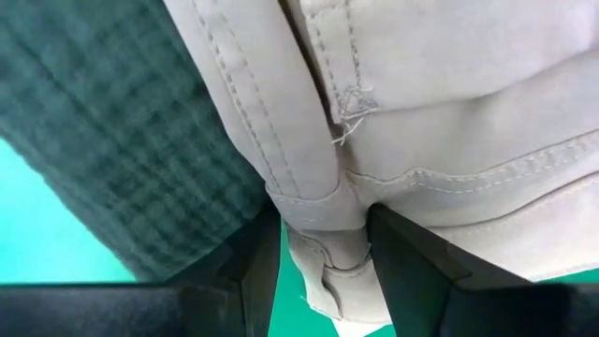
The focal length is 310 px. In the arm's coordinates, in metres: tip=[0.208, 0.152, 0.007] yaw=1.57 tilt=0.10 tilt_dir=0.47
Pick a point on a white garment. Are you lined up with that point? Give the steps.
White garment: at (459, 79)
Where the gripper would land: (327, 219)
Gap right in the image ≈ 0.028 m
Gap up in the image ≈ 0.051 m
Image right, in the arm's axes = (cos(yaw), sin(yaw)) = (cos(1.57), sin(1.57)) = (0.001, 1.000)
Image up, in the arm's axes = (-sin(yaw), cos(yaw)) = (-1.000, 0.001)
Move = gap right · image right + gap up · image up = 0.028 · (0.001, 1.000) + 0.051 · (-1.000, 0.001) = (-0.051, 0.028) m
New position = tip + move = (0.208, 0.152) + (-0.051, 0.028) = (0.157, 0.180) m
Distance to move = √((-0.051)² + 0.028²) = 0.058 m
Lined up (within 0.02 m)? 0.058 ≥ 0.02, so no
